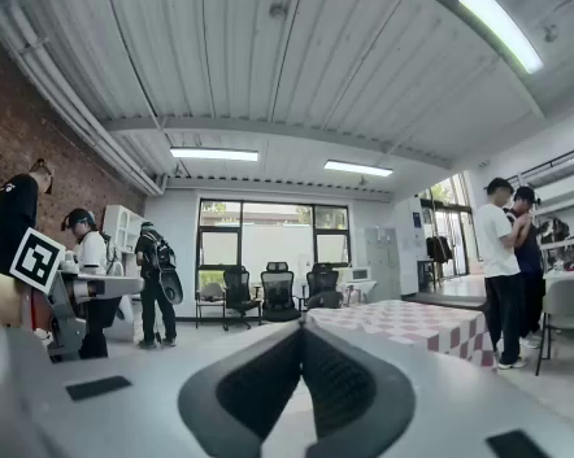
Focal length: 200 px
**Give the depth of point [188, 289] relative to the camera. Use metres.**
approx. 3.65 m

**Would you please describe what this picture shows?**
A wide-angle view from a gripper shows a bright workshop-like room with several people standing at the sides, black office chairs by the windows and a table with a checkered cloth.

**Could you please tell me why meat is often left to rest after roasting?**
Resting lets the juices settle back through the meat, so it stays moist when carved.

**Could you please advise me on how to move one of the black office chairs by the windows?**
Hold it firmly by the backrest or armrests and move it slowly, keeping clear of people and other furniture.

**Which is closer to the camera if you compare point [256, 62] and point [346, 152]?**
point [256, 62]

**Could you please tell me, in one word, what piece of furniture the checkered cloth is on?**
Table

**Work out how far point [262, 227] is from the camera's viewpoint. Use metres.**
approx. 4.41 m

**Farther one, point [173, 337] or the tablecloth at [408, 319]?**
point [173, 337]

